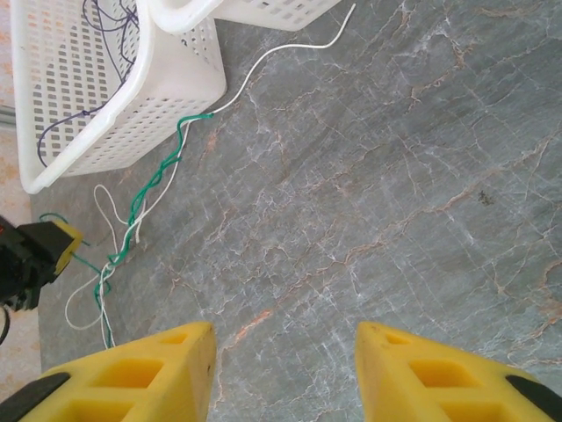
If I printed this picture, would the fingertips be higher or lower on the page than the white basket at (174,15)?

lower

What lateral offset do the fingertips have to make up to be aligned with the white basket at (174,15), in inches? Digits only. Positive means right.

-2.5

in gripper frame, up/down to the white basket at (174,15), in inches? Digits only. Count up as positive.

+3.4

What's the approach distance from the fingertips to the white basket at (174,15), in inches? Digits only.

6.0

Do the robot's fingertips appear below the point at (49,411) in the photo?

no

